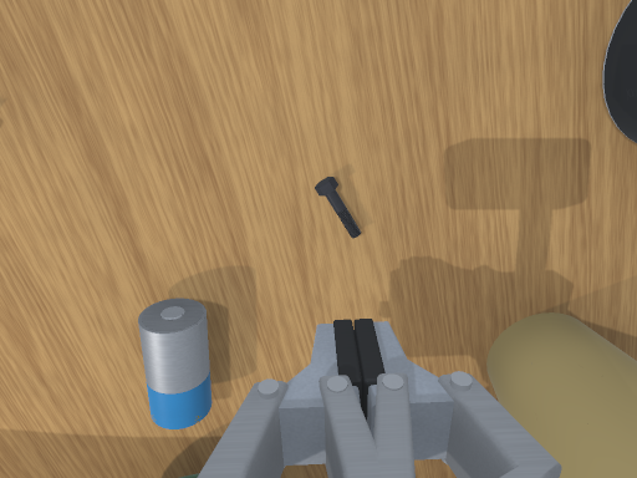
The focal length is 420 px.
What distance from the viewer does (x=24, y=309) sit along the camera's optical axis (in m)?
0.230

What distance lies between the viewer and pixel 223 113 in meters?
0.192

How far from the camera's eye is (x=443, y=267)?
0.737 feet

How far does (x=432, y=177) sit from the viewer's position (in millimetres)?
206

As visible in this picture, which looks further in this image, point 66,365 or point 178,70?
point 66,365

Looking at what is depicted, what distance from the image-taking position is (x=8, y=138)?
0.195 m

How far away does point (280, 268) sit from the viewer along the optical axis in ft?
0.732

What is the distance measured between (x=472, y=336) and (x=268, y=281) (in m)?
0.122

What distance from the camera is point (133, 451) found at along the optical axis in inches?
10.69

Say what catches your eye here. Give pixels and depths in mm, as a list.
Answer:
- battery (176, 361): 206 mm
- bolt (337, 204): 202 mm
- cup (569, 393): 180 mm

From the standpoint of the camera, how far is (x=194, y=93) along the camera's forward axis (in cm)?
18.9

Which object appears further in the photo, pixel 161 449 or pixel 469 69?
pixel 161 449

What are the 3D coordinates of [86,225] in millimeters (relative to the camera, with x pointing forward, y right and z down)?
(212, -117, -7)

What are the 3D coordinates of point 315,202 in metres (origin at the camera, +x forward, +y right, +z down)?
(0.210, -0.002, -0.018)

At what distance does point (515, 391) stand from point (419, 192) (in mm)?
110

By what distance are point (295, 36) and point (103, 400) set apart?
0.233 meters

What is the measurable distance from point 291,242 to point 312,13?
0.106 meters

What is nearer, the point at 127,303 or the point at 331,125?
the point at 331,125
